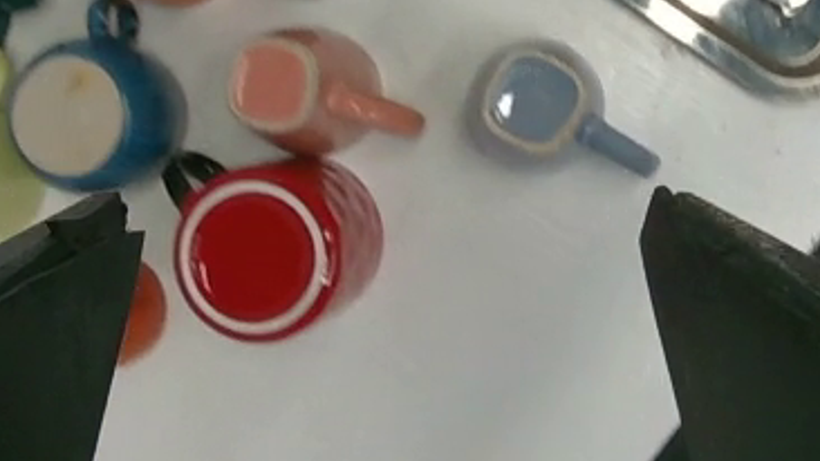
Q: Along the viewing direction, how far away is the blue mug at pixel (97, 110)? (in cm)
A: 44
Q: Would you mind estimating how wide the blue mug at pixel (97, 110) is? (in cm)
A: 8
